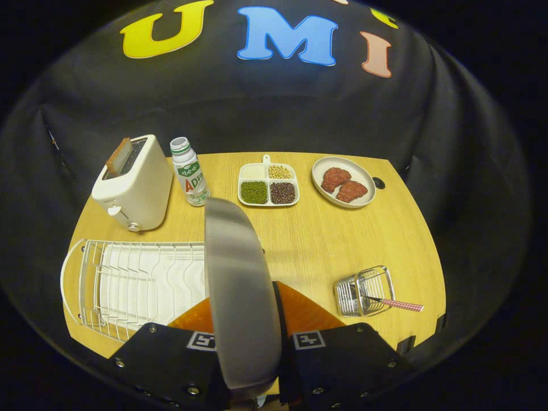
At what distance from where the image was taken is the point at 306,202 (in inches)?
19.19

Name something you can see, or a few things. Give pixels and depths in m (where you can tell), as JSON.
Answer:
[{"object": "wooden table", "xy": [322, 240], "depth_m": 0.417}, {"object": "white wire dish rack", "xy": [135, 282]}, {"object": "red checked handle", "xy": [399, 304]}, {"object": "white toaster", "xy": [135, 182], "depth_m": 0.278}, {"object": "small bottle", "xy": [189, 171], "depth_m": 0.342}, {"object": "small wire basket", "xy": [365, 291]}]

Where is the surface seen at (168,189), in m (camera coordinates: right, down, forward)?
(-0.279, -0.053, 0.439)

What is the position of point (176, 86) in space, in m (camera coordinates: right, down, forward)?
(-0.294, -0.440, 0.412)

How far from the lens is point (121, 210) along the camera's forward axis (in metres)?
0.279

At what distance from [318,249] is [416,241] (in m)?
0.331

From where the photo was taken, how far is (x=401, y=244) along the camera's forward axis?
0.420 metres

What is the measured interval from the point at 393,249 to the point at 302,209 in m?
0.280

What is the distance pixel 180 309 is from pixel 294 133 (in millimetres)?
742

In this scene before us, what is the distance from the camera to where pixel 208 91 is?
1.527 feet

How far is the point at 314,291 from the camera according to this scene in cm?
33.2

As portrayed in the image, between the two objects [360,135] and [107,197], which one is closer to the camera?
[107,197]

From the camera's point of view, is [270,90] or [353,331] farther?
[270,90]

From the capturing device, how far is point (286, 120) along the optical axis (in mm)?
635

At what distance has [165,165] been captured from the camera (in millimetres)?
421

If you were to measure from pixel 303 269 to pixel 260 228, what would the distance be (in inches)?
5.60

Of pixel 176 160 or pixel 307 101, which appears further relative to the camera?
pixel 307 101

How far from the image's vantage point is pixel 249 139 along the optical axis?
67.7 centimetres
